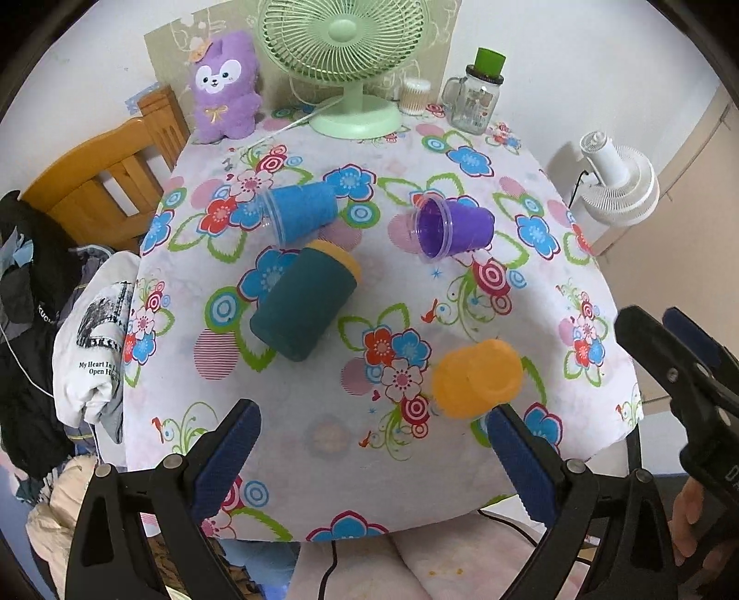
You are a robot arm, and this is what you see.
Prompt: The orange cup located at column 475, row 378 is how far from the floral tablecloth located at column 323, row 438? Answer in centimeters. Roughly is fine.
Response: 16 centimetres

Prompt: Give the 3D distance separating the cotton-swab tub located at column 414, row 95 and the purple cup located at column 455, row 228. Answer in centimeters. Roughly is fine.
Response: 38 centimetres

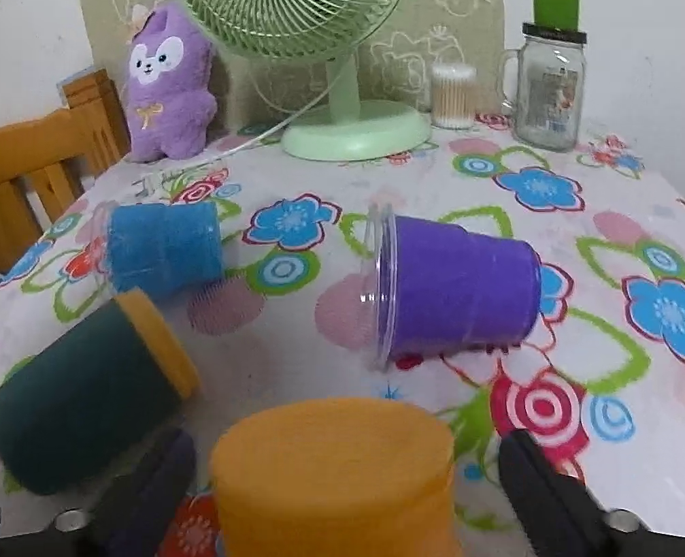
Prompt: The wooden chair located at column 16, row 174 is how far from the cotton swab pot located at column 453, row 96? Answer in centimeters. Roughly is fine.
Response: 78 centimetres

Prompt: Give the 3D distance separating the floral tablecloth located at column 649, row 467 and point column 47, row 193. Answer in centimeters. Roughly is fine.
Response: 91 centimetres

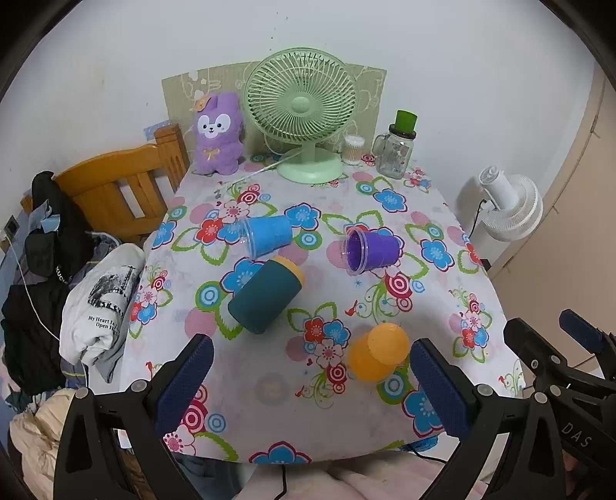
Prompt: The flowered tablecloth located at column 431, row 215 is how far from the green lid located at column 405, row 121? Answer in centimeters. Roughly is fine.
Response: 25 centimetres

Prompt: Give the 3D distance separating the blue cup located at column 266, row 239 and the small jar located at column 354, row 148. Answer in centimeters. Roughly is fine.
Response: 40 centimetres

